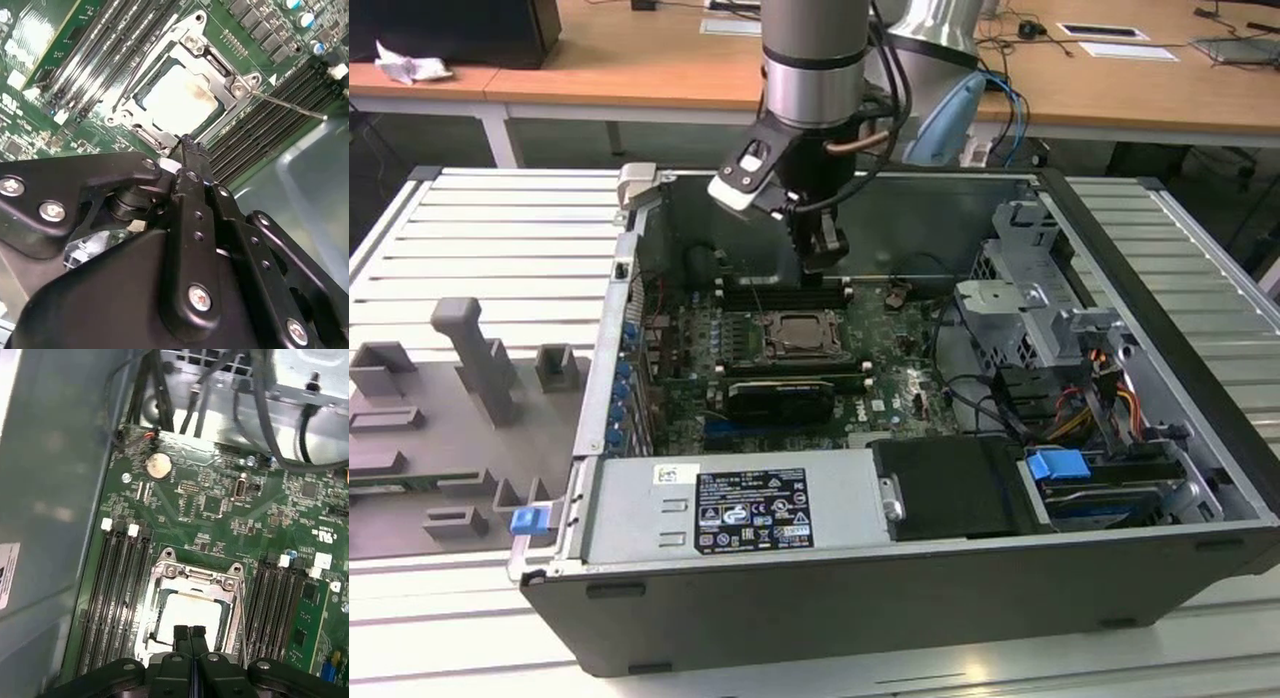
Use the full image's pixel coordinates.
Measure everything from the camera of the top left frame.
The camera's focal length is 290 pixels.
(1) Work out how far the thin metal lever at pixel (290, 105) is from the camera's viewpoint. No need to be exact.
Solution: 21 centimeters
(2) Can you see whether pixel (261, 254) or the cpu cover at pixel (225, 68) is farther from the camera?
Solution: the cpu cover at pixel (225, 68)
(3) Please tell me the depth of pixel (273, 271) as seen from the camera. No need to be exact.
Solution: 8 centimeters
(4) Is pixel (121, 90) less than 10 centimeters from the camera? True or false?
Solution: false
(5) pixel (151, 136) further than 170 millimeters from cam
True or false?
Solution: true
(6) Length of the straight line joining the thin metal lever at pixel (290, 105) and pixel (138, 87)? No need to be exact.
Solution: 11 centimeters
